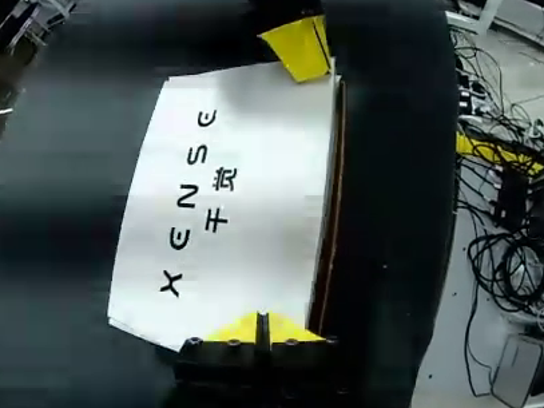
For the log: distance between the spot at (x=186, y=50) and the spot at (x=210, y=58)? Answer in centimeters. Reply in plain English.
A string stretched from the spot at (x=186, y=50) to the spot at (x=210, y=58) would measure 3.8 centimeters.
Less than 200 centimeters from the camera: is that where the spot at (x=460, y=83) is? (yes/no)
Yes
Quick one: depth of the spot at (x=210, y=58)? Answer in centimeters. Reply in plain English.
Along the camera's viewing axis, the spot at (x=210, y=58) is 25.1 centimeters out.
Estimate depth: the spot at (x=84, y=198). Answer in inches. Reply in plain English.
The range from the camera to the spot at (x=84, y=198) is 9.6 inches.
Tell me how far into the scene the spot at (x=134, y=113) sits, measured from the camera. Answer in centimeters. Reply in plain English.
The spot at (x=134, y=113) appears at a camera distance of 25.5 centimeters.
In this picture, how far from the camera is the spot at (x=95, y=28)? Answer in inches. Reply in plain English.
Looking through the camera, the spot at (x=95, y=28) is about 13.1 inches away.
